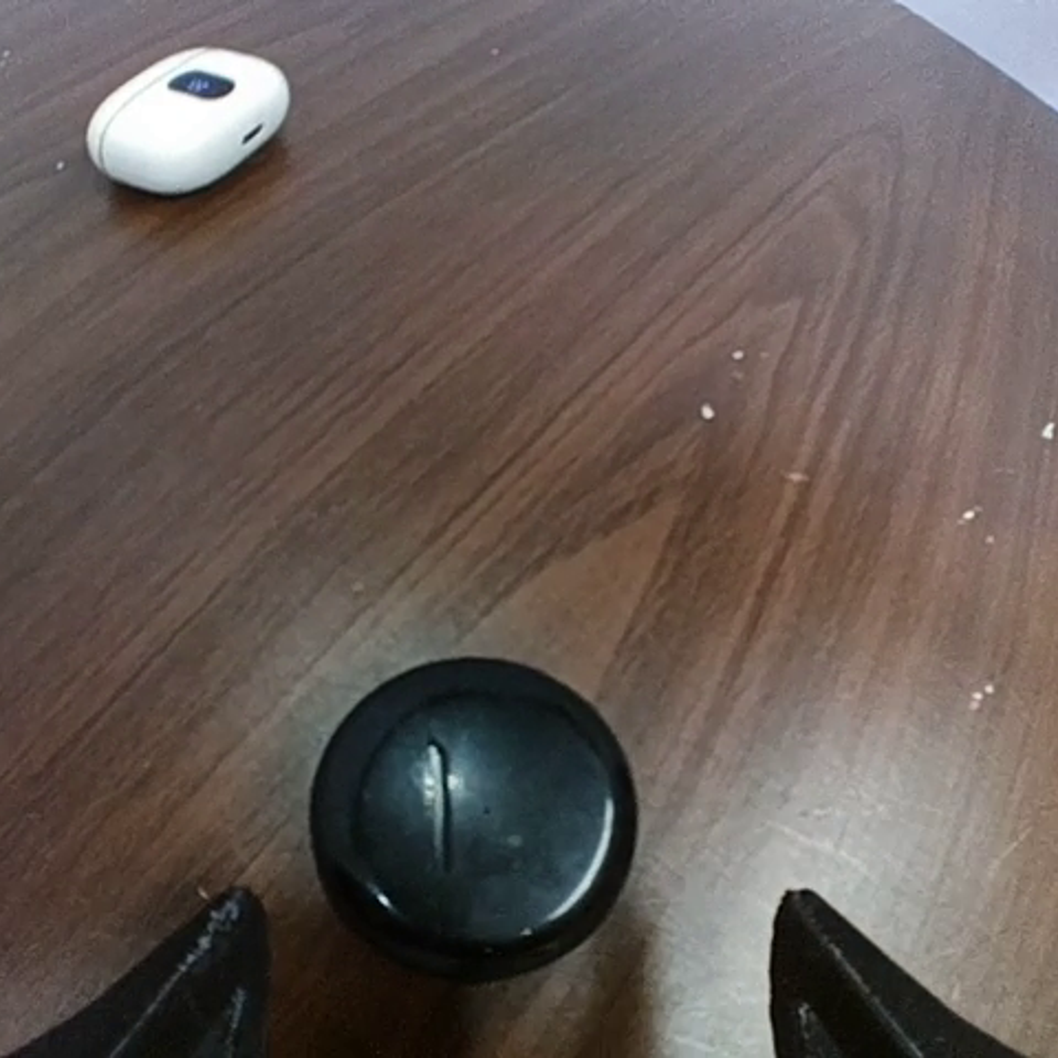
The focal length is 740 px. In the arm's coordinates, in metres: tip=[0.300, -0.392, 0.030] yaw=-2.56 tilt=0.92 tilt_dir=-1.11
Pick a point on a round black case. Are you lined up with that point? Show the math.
Round black case: at (474, 816)
Where the gripper would land if lowered vertically: (520, 936)
Gap right in the image ≈ -0.007 m
Gap up in the image ≈ 0.017 m
Image right, in the arm's axes = (cos(yaw), sin(yaw)) = (cos(-2.56), sin(-2.56)) = (-0.836, -0.549)
Image up, in the arm's axes = (-sin(yaw), cos(yaw)) = (0.549, -0.836)
Move = gap right × image right + gap up × image up = -0.007 × (-0.836, -0.549) + 0.017 × (0.549, -0.836) = (0.015, -0.010) m
New position = tip + move = (0.300, -0.392) + (0.015, -0.010) = (0.315, -0.402) m
Length of the move = √(0.015² + (-0.010)²) = 0.018 m
Lined up (within 0.02 m)? 0.018 < 0.02, so yes
